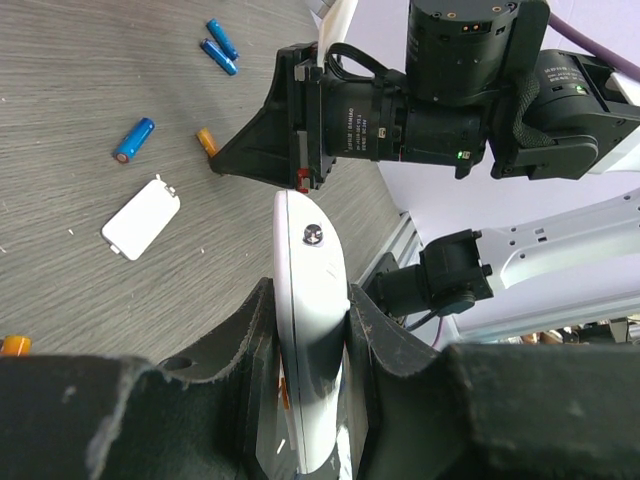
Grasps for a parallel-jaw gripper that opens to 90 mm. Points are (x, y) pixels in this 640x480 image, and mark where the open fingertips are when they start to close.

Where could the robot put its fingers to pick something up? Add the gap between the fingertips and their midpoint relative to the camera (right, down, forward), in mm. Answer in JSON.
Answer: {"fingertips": [[112, 123], [150, 159]], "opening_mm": 33, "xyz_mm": [-130, -69, 268]}

